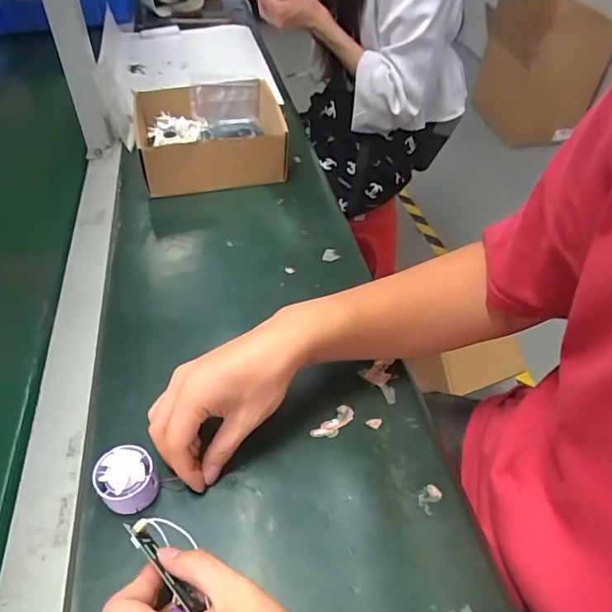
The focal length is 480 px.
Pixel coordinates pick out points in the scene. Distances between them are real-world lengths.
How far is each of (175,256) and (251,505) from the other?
0.35 metres

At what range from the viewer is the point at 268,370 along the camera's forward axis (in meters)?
0.36

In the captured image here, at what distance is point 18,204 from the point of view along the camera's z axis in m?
0.74

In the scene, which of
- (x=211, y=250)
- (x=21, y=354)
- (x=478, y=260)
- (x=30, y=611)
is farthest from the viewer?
(x=21, y=354)

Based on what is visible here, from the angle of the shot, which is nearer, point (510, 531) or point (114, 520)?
point (114, 520)

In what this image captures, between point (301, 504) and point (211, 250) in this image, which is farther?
point (211, 250)

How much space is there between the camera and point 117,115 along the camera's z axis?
31.29 inches

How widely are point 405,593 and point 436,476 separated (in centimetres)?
10.1

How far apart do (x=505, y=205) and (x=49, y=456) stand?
7.033 feet

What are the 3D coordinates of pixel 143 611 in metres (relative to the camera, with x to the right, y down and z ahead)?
(-0.088, 0.167, 0.235)

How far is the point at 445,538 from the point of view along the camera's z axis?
35.5 centimetres

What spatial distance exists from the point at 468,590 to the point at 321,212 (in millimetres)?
471

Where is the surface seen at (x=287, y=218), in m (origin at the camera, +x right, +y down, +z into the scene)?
(-0.027, -0.107, 0.634)

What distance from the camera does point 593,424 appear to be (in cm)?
33.7

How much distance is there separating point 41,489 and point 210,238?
1.210 ft

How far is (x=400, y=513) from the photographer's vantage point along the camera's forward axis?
0.36 m

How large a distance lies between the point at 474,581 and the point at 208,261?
0.43 meters

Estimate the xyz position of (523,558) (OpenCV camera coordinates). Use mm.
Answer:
(167, 198, 377)

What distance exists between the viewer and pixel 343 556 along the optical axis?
0.33 metres

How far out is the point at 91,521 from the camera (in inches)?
13.24

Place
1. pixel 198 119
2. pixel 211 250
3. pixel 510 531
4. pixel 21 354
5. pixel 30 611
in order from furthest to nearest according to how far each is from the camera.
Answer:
1. pixel 198 119
2. pixel 21 354
3. pixel 211 250
4. pixel 510 531
5. pixel 30 611

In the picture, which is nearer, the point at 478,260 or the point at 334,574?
the point at 334,574

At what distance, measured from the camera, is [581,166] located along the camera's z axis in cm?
34.4
